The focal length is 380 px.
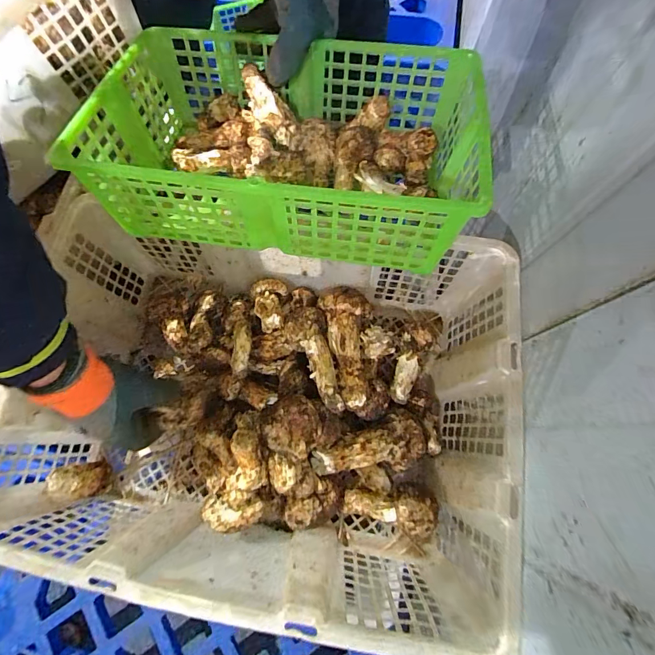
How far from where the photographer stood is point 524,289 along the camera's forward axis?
0.376 m

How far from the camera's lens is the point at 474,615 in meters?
0.328

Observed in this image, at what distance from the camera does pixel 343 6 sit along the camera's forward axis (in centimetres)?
36.2

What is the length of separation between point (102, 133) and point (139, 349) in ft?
0.938

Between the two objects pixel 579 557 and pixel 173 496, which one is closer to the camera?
pixel 579 557

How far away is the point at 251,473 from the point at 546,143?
435mm

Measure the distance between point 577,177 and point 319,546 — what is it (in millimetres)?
428

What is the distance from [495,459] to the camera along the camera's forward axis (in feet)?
1.140

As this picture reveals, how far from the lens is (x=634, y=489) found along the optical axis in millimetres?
211

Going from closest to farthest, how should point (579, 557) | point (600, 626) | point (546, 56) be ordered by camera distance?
point (600, 626) → point (579, 557) → point (546, 56)

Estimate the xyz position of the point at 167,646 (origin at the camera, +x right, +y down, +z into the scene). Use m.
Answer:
(-0.233, 0.462, 0.568)

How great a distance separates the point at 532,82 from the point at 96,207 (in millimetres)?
535

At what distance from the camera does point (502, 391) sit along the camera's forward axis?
35.2 cm

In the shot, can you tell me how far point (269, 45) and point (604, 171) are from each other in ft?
1.082

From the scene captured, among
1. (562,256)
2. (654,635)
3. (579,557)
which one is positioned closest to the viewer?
(654,635)

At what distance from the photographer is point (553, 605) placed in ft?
0.867

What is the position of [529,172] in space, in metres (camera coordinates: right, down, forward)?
(0.218, -0.169, 0.411)

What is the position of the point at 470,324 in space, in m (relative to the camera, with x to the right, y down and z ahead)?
(0.164, -0.005, 0.445)

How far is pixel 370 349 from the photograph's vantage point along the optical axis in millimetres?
458

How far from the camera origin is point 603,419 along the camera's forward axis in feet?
0.798

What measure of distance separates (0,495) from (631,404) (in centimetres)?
52.2

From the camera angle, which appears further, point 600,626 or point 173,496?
point 173,496

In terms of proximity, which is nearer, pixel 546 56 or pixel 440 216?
pixel 440 216
